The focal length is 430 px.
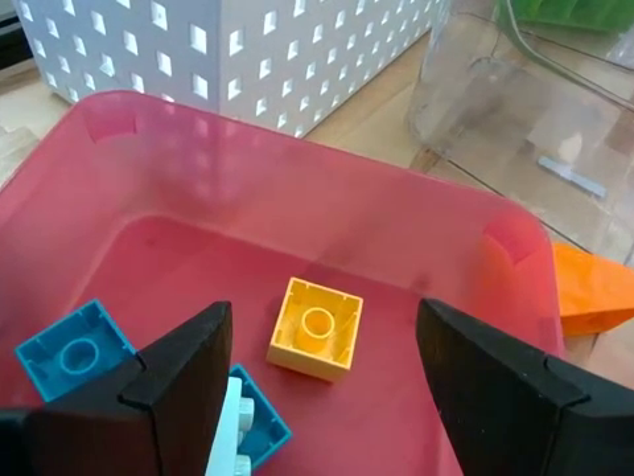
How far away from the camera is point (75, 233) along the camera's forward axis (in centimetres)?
17.7

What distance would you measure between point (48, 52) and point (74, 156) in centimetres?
10.2

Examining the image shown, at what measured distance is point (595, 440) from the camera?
0.05 metres

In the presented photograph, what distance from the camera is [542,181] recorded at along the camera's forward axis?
28.5 cm

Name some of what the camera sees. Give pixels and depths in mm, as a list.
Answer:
- yellow square brick [316, 327]: 176 mm

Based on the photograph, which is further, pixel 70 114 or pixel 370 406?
pixel 370 406

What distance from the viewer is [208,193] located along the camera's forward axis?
0.656ft

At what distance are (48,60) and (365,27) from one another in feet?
0.59

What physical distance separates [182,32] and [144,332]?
122 millimetres

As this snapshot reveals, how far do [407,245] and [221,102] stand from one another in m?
0.10

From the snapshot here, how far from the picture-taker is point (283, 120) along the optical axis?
0.23 meters

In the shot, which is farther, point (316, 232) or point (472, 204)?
point (316, 232)

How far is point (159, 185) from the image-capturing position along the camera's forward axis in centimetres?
20.1

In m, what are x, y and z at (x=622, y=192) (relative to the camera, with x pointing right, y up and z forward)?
(0.201, 0.030, 0.293)

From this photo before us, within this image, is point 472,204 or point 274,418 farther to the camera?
point 472,204

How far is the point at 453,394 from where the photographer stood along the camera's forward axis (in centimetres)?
8.9

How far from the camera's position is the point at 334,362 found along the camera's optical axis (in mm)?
165

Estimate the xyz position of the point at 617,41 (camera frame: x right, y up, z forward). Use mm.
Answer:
(277, 181, 413)
